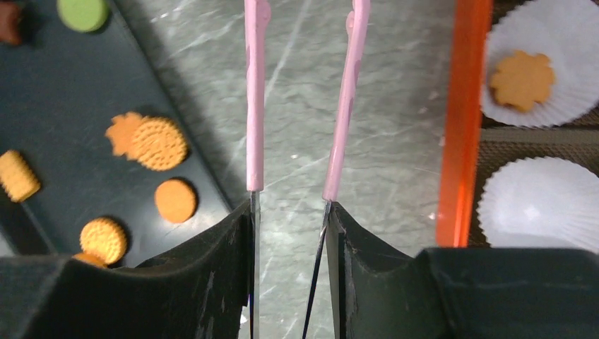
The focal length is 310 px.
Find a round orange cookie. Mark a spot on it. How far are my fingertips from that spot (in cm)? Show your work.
Where the fingertips would meet: pixel (293, 206), depth ≈ 14.9 cm
Round orange cookie: pixel (175, 199), depth ≈ 29.7 cm
Forward = object depth - fingertip depth = 29.7 - 14.9 = 14.8 cm
Right of the fingertips ≈ -12.0 cm
Down from the fingertips ≈ 1.2 cm
Distance = √(forward² + right² + down²) = √(14.8² + (-12.0)² + 1.2²) = 19.1 cm
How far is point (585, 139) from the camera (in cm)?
20.3
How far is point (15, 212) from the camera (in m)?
0.326
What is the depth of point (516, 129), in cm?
20.9
